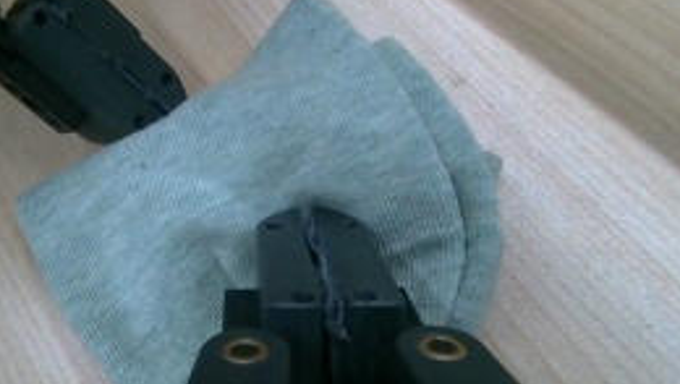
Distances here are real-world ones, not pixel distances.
the spot at (600, 48) to the spot at (257, 82) straight line: 8.2 cm.
depth reading for the spot at (210, 16): 14.7 cm.
measured depth of the spot at (490, 100): 13.4 cm.
the spot at (404, 6) camera depth: 14.4 cm.
farther of the spot at (600, 48) and the spot at (257, 82): The spot at (600, 48).
the spot at (40, 131) observed depth: 13.8 cm.
the spot at (171, 108) distance from lens: 11.9 cm.
